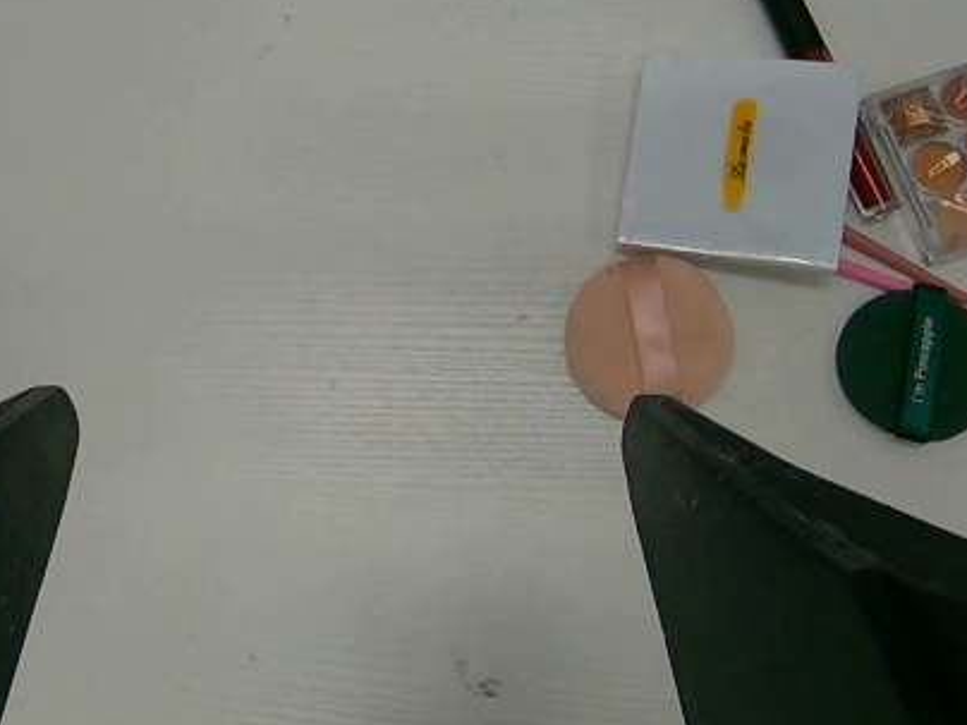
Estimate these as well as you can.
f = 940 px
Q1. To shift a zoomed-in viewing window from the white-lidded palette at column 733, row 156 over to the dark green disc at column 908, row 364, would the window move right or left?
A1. Right

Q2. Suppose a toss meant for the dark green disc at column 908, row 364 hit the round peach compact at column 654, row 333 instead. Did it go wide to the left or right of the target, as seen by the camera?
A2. Left

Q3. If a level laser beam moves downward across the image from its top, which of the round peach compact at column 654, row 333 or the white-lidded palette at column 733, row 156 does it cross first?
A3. The white-lidded palette

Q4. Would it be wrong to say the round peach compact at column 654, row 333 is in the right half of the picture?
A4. No

